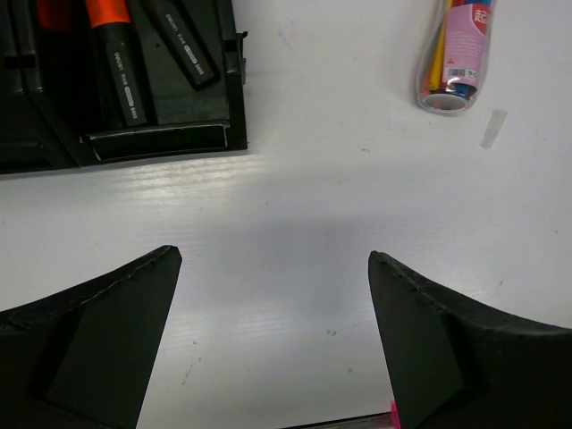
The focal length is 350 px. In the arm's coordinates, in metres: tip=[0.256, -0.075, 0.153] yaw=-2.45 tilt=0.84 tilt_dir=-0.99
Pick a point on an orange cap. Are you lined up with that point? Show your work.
Orange cap: pixel (104, 12)
Going straight down, the gripper lands at: (258, 229)
Offset right in the picture ≈ -0.113 m
Offset up in the picture ≈ 0.157 m
Picture right, in the arm's axes = (cos(yaw), sin(yaw)) = (cos(-2.45), sin(-2.45)) = (-0.770, -0.638)
Picture up, in the arm's axes = (-sin(yaw), cos(yaw)) = (0.638, -0.770)
Move = offset right × picture right + offset up × picture up = -0.113 × (-0.770, -0.638) + 0.157 × (0.638, -0.770) = (0.187, -0.049) m
New position = tip + move = (0.256, -0.075) + (0.187, -0.049) = (0.443, -0.124) m
Distance to move = √(0.187² + (-0.049)²) = 0.193 m
Lined up (within 0.02 m)? 0.193 ≥ 0.02, so no
